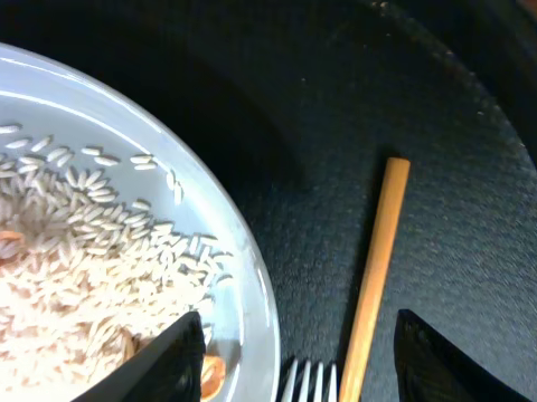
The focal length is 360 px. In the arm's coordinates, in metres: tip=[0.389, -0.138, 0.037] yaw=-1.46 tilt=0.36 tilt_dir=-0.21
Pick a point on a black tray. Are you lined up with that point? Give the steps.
Black tray: at (302, 88)
Spot straight below the gripper: (286, 280)
Offset right in the picture ≈ 0.005 m
Offset up in the picture ≈ 0.069 m
Picture right, in the arm's axes = (cos(yaw), sin(yaw)) = (cos(-1.46), sin(-1.46)) = (0.111, -0.994)
Picture up, in the arm's axes = (-sin(yaw), cos(yaw)) = (0.994, 0.111)
Move = offset right · picture right + offset up · picture up = 0.005 · (0.111, -0.994) + 0.069 · (0.994, 0.111) = (0.069, 0.003) m
Target = tip + move = (0.389, -0.138) + (0.069, 0.003) = (0.458, -0.135) m
Length of the move = √(0.069² + 0.003²) = 0.069 m
Lined up (within 0.02 m)? 0.069 ≥ 0.02, so no
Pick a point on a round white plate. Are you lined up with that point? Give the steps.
Round white plate: at (6, 85)
Spot straight below the gripper: (286, 280)
Offset right in the picture ≈ -0.083 m
Offset up in the picture ≈ 0.065 m
Picture right, in the arm's axes = (cos(yaw), sin(yaw)) = (cos(-1.46), sin(-1.46)) = (0.111, -0.994)
Picture up, in the arm's axes = (-sin(yaw), cos(yaw)) = (0.994, 0.111)
Move = offset right · picture right + offset up · picture up = -0.083 · (0.111, -0.994) + 0.065 · (0.994, 0.111) = (0.055, 0.090) m
Target = tip + move = (0.389, -0.138) + (0.055, 0.090) = (0.444, -0.048) m
Length of the move = √(0.055² + 0.090²) = 0.105 m
Lined up (within 0.02 m)? 0.105 ≥ 0.02, so no
